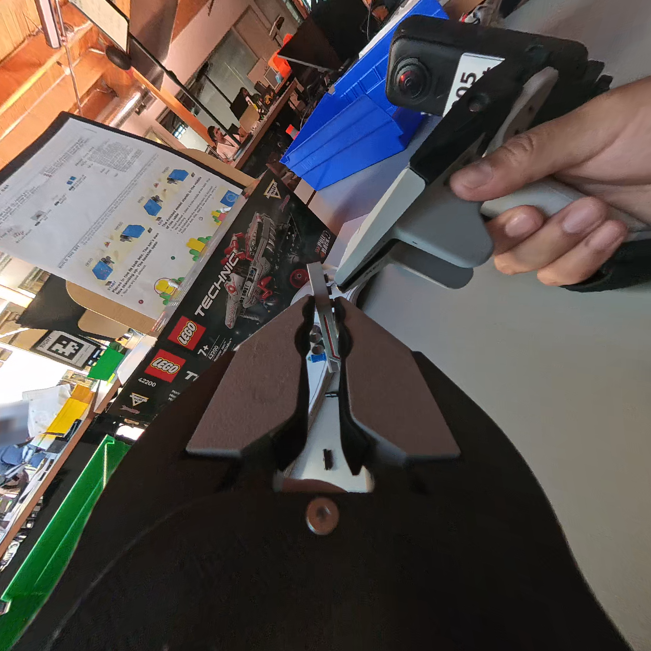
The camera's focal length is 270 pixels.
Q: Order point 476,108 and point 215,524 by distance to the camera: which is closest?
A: I'd say point 215,524.
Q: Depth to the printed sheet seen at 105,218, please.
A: Maybe 44.3 centimetres.
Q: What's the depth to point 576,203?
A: Its depth is about 12.8 centimetres.
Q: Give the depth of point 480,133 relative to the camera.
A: It's 13.1 centimetres away.
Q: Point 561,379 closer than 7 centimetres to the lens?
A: Nope.
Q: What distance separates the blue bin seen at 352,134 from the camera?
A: About 44.2 centimetres from the camera.
